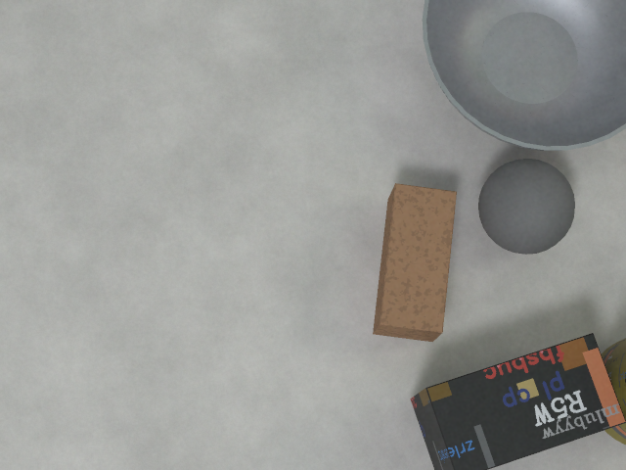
the ball @ (x=526, y=206) observed depth: 86.4 cm
the spot at (x=469, y=259) observed depth: 92.1 cm
the box @ (x=415, y=262) range from camera: 87.0 cm
estimated 3D distance, the spot at (x=620, y=332) to the box @ (x=415, y=262): 16.4 cm
